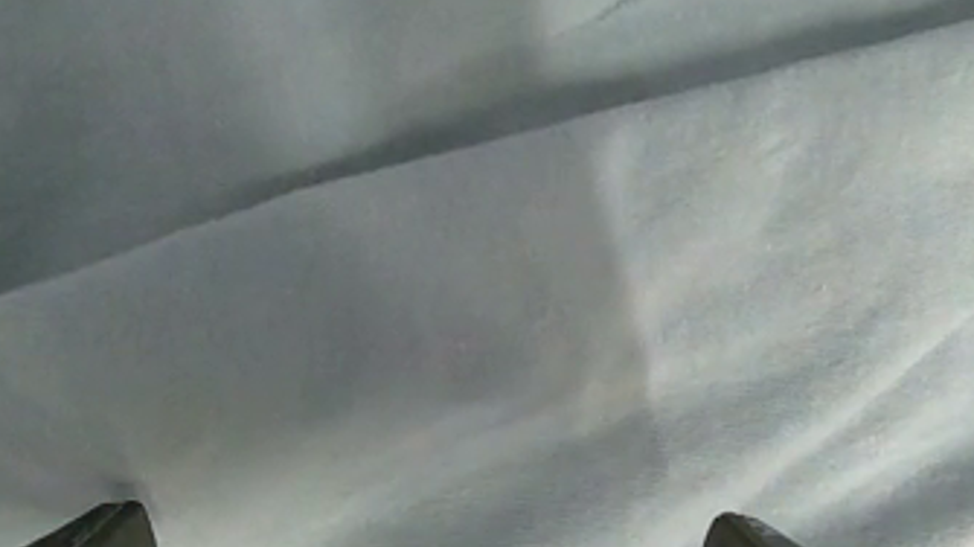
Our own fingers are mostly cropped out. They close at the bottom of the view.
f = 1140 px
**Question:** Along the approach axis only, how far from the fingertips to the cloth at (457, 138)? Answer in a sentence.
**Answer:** The approach-axis offset between the TCP and the cloth at (457, 138) is 4.0 centimeters.

